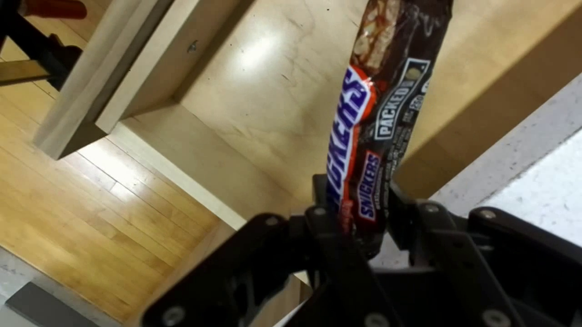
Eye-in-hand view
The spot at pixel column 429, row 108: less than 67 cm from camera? yep
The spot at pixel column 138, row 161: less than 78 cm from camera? nope
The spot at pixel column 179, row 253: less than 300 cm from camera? yep
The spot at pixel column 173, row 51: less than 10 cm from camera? nope
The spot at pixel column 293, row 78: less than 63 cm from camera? yep
